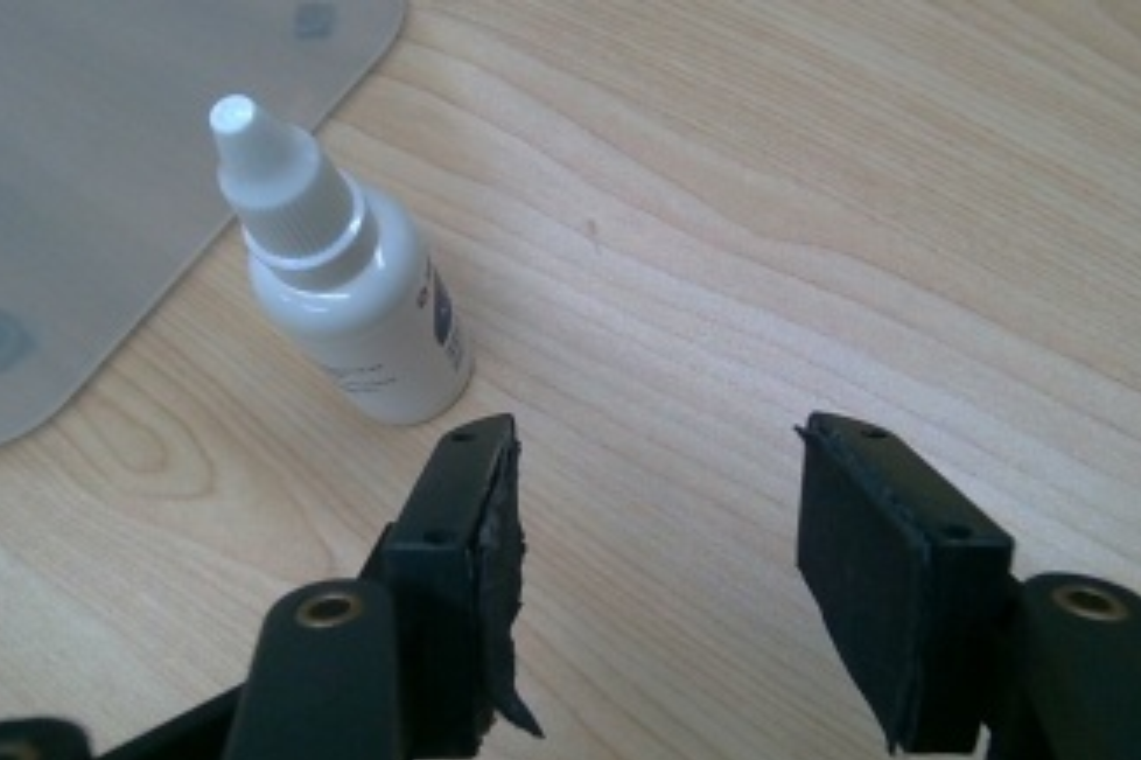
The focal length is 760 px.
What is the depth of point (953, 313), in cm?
17.8
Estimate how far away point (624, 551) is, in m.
0.163
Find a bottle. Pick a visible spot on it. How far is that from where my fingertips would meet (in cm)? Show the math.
Where the fingertips would meet: at (657, 465), depth ≈ 11.2 cm
Bottle: at (344, 292), depth ≈ 12.7 cm
Forward = object depth - fingertip depth = 12.7 - 11.2 = 1.5 cm
Right of the fingertips ≈ -5.1 cm
Down from the fingertips ≈ -2.8 cm
Distance = sqrt(forward^2 + right^2 + down^2) = sqrt(1.5^2 + (-5.1)^2 + (-2.8)^2) = 6.0 cm
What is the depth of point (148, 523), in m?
0.170
